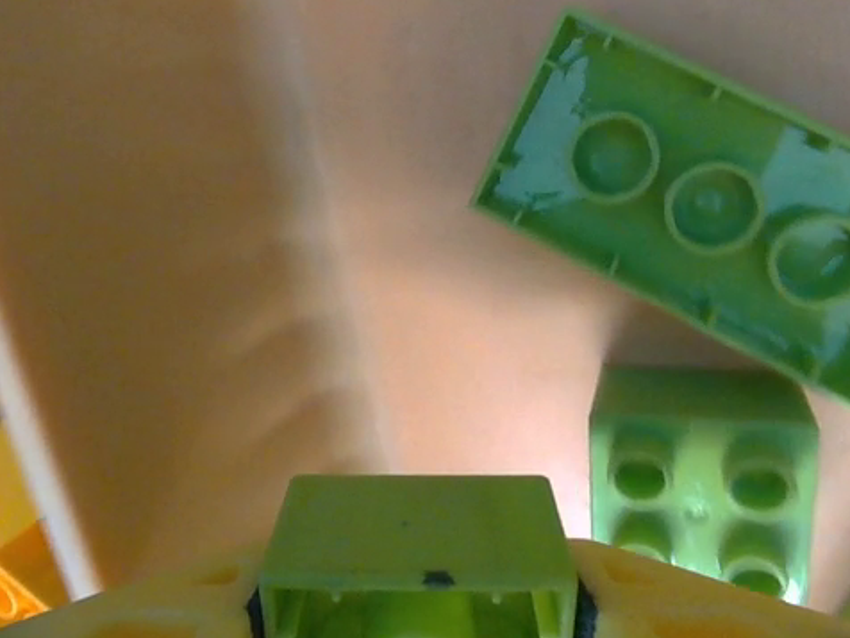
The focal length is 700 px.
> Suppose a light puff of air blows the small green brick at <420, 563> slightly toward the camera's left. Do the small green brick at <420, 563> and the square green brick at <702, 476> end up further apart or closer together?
further apart
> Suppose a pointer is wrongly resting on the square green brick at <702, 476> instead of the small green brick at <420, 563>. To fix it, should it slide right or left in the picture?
left
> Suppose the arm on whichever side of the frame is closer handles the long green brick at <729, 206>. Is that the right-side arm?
yes
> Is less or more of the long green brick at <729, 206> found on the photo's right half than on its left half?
more
